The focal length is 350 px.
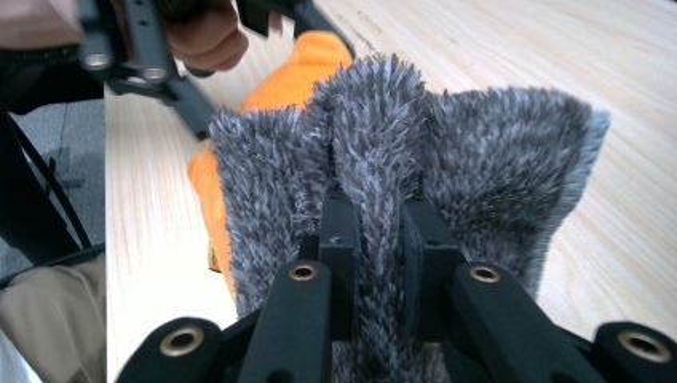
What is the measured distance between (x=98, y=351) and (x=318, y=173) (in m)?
0.283

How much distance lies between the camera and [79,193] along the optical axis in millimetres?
1169

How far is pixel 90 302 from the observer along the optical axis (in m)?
0.285

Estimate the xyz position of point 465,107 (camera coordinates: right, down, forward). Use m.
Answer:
(0.032, -0.021, 0.089)

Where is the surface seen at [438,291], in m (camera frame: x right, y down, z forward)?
(0.021, 0.021, 0.074)

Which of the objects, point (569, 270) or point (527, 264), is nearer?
point (527, 264)

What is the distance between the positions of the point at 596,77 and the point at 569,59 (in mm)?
32

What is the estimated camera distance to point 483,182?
90mm

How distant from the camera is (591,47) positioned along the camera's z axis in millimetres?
340

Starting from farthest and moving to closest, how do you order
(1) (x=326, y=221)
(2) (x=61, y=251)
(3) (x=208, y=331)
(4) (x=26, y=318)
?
(2) (x=61, y=251)
(4) (x=26, y=318)
(1) (x=326, y=221)
(3) (x=208, y=331)

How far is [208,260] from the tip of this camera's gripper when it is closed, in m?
0.141

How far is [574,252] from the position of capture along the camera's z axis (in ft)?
0.672

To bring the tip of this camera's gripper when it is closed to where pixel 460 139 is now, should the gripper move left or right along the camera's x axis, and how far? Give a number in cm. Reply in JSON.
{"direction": "right", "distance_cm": 2.3}

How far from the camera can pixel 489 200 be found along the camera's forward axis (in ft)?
0.301

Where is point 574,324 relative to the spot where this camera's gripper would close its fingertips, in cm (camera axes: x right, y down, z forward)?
(11.4, 6.3, 6.7)

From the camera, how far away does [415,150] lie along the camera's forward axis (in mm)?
88

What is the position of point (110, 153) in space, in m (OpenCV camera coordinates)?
(-0.185, -0.031, 0.281)

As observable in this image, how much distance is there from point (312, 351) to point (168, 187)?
24.1 centimetres

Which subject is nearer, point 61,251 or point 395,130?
point 395,130

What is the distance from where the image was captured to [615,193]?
23.0 cm

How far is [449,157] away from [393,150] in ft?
0.052

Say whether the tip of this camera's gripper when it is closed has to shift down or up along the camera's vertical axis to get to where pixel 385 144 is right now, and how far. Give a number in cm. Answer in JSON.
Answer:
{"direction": "up", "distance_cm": 1.8}

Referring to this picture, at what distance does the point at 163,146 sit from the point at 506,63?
31.9 cm

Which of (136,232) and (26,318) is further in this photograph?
(26,318)

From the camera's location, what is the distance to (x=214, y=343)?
0.056 metres

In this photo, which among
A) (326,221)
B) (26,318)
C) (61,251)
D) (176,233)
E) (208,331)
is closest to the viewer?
(208,331)

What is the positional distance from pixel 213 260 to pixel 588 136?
196mm
